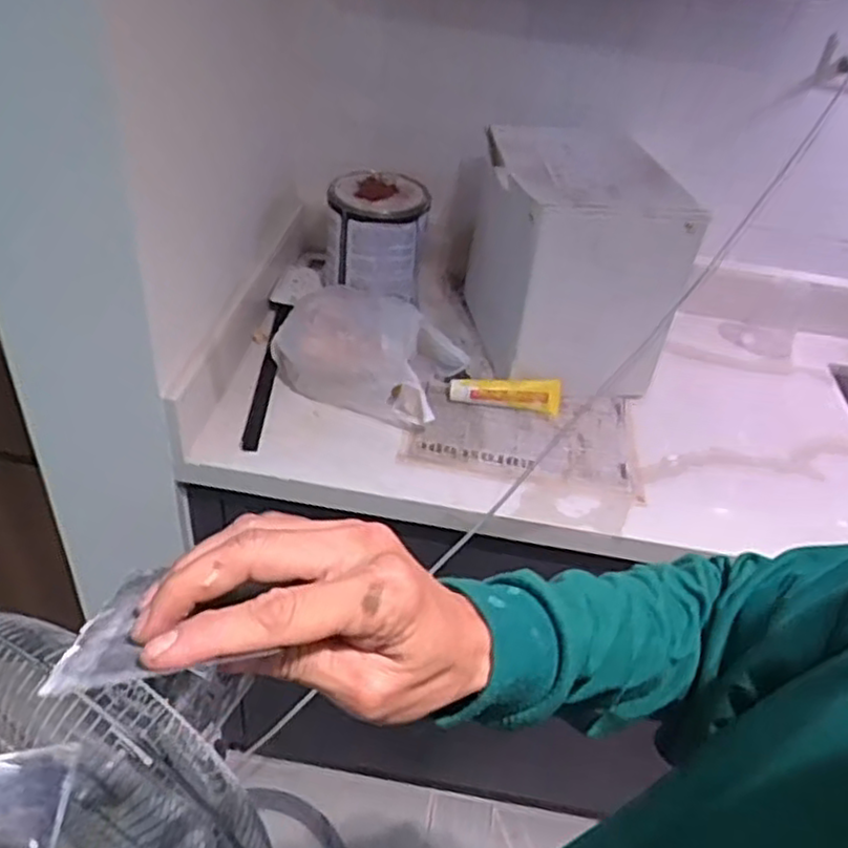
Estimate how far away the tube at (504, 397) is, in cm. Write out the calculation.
Edge pixels: (448, 397), (561, 398)
Physical span ≈ 16.7 cm
Span in the image = sqrt((561 - 448)^2 + (398 - 397)^2) = 113 px
Focal length ≈ 740 px
Distance from the camera = focal length * physical span / span in the image = 740 * 16.7 / 113 = 109.4 cm
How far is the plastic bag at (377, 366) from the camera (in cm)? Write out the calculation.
Edge pixels: (288, 316), (464, 370)
Physical span ≈ 27.3 cm
Span in the image = sqrt((464 - 288)^2 + (370 - 316)^2) = 184 px
Distance from the camera = focal length * physical span / span in the image = 740 * 27.3 / 184 = 109.8 cm
